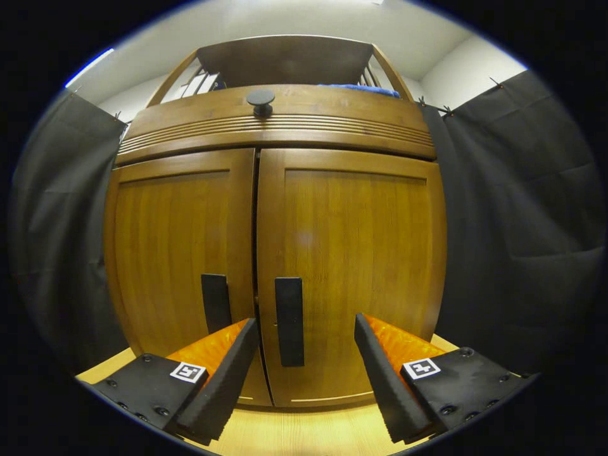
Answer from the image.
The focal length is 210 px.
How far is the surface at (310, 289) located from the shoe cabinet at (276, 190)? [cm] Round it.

Approximately 15 cm.

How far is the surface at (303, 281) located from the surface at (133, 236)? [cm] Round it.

Approximately 27 cm.

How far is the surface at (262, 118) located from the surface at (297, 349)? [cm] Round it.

Approximately 37 cm.

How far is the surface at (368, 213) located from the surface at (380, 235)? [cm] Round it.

Approximately 4 cm.

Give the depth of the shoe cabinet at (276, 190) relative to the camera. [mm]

Approximately 252 mm.

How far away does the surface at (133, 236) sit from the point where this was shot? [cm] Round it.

Approximately 22 cm.

